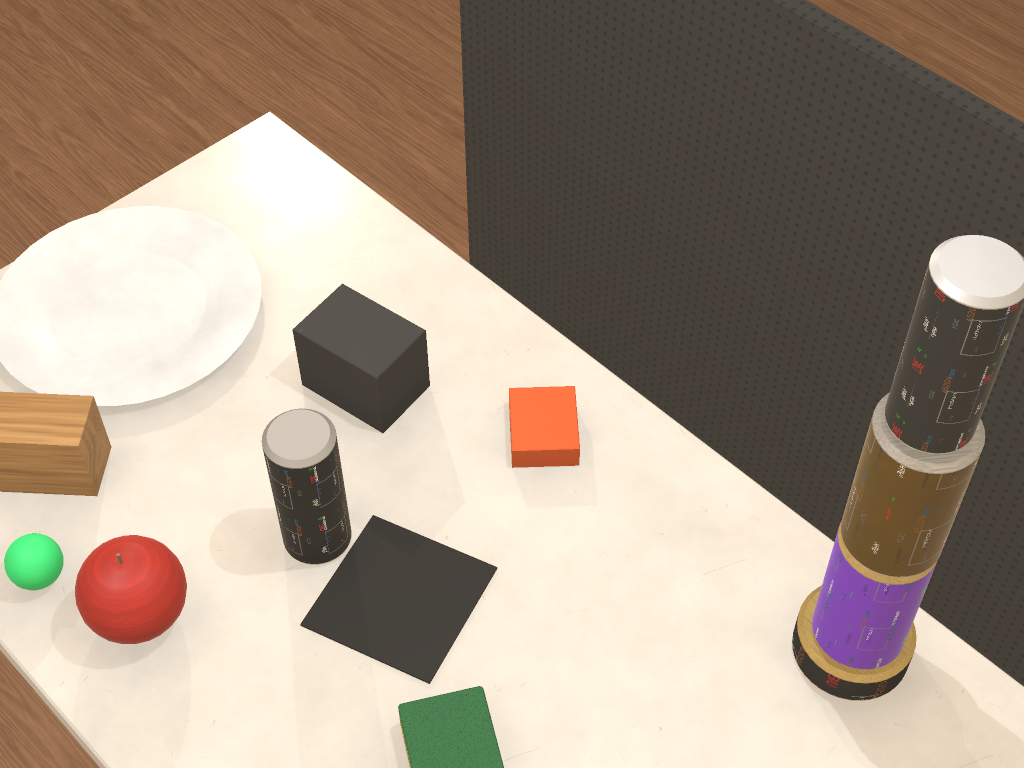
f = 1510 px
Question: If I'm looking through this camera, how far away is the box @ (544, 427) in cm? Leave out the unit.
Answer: 121.4

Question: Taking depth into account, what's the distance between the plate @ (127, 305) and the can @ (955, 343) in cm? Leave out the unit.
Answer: 77.8

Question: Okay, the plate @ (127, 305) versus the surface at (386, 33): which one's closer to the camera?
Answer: plate @ (127, 305)

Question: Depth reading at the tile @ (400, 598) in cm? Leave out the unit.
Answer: 114.0

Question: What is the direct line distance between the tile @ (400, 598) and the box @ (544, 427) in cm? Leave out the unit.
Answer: 18.4

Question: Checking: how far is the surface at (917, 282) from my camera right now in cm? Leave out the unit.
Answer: 133.9

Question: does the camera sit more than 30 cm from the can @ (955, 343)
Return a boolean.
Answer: True

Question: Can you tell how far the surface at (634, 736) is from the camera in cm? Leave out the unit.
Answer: 107.0

